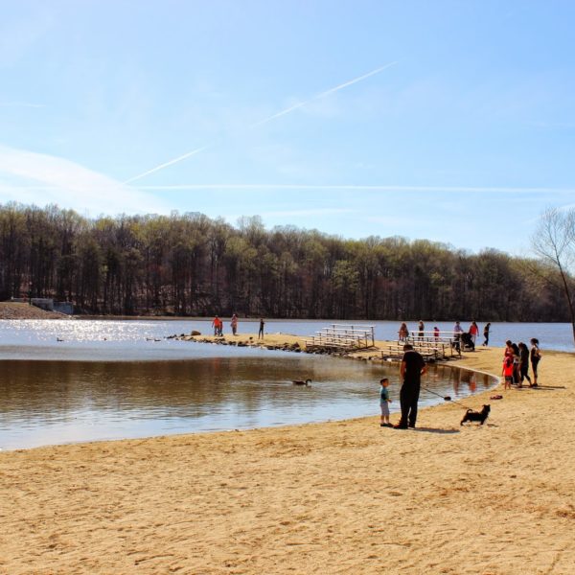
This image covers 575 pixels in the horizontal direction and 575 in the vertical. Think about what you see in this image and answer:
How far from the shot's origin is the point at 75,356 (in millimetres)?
39188

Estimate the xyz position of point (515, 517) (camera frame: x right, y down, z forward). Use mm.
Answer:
(2841, 2865, 8344)

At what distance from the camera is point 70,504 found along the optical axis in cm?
886

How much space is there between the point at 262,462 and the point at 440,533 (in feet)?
14.9

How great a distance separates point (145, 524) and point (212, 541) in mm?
1064

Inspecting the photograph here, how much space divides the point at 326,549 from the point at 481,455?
5823 mm

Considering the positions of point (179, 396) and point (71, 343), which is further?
point (71, 343)

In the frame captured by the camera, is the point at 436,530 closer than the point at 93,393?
Yes

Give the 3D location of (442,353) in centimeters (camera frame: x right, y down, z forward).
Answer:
(903, 383, 3900)

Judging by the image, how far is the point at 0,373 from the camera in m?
28.7

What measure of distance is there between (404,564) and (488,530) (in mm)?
1603

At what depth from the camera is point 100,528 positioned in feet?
25.7

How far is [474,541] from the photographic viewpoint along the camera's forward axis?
7.40 meters

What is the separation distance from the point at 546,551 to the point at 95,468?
725 centimetres

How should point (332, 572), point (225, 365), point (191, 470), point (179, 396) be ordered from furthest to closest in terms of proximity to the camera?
point (225, 365)
point (179, 396)
point (191, 470)
point (332, 572)

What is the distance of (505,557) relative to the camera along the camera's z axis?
690 centimetres

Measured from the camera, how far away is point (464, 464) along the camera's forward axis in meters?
11.4

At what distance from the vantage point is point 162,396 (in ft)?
73.9

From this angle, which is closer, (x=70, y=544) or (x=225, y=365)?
(x=70, y=544)

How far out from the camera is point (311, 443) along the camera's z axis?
13531mm

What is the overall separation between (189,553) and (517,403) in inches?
576

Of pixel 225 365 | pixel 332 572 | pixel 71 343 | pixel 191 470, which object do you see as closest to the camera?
pixel 332 572

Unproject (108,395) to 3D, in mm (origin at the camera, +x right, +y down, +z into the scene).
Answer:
(-6020, 3632, 22516)
